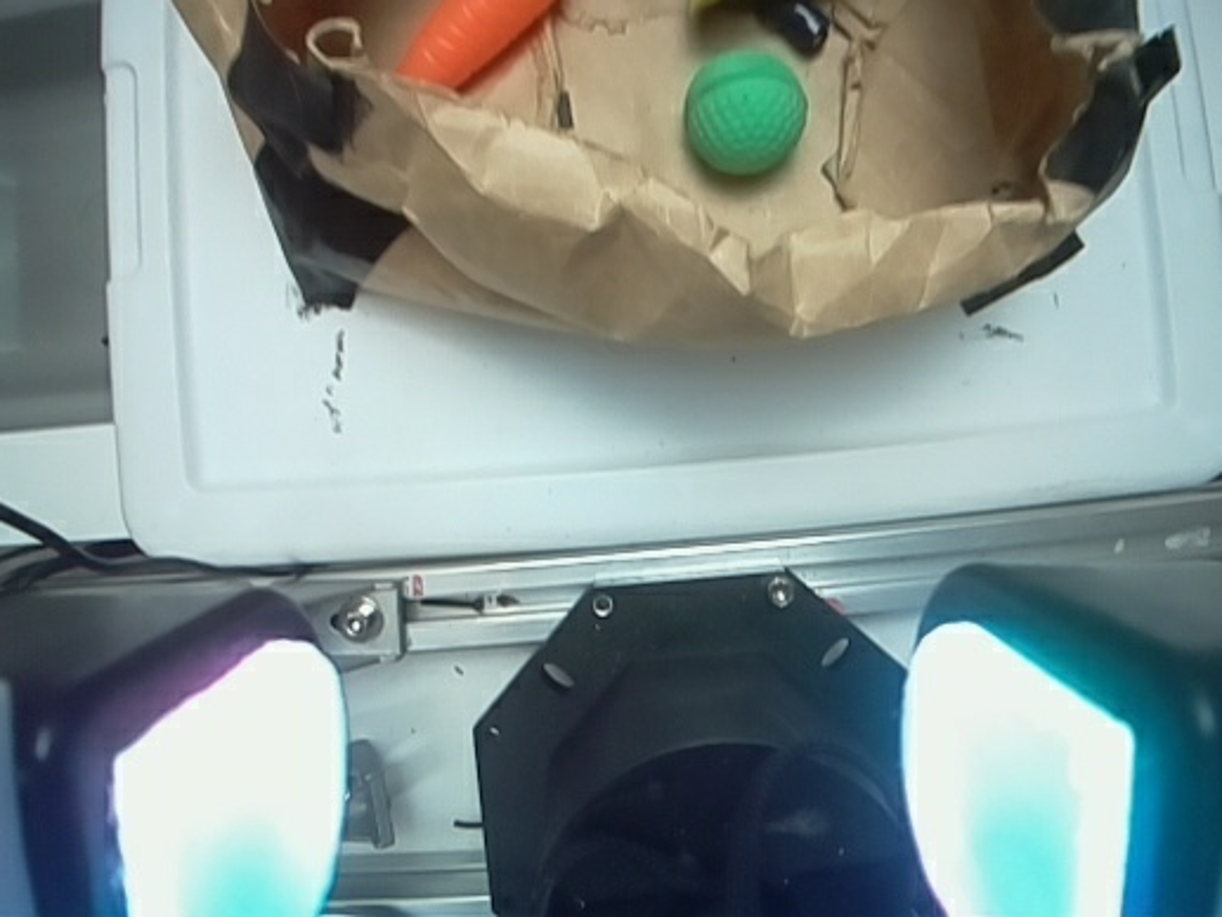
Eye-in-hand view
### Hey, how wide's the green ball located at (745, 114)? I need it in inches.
1.5 inches or so.

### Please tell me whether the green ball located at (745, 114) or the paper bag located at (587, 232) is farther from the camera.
The green ball is deeper.

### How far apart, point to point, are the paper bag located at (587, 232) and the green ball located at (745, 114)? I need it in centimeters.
Around 10.2 centimeters.

